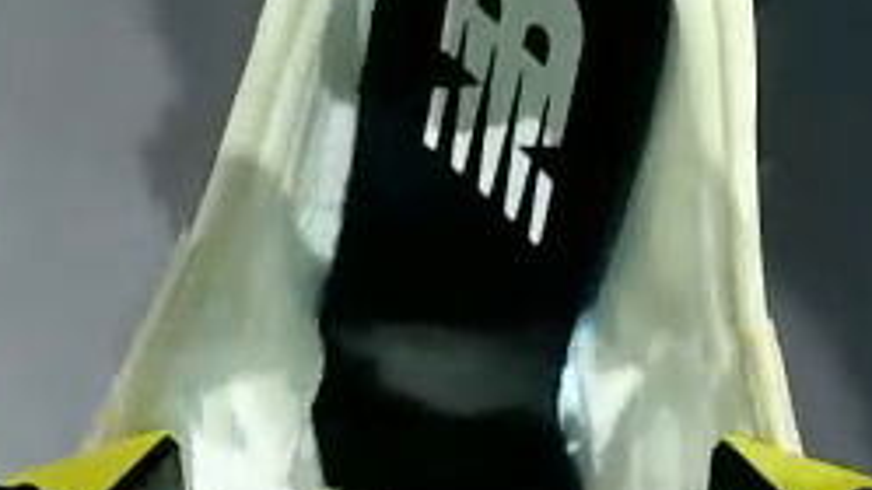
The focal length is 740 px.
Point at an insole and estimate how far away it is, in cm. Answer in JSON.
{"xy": [520, 19], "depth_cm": 14.3}
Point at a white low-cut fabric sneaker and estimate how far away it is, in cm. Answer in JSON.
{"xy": [450, 344], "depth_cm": 16.0}
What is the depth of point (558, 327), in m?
0.156
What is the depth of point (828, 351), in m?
0.203
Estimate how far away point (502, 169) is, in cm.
15.2
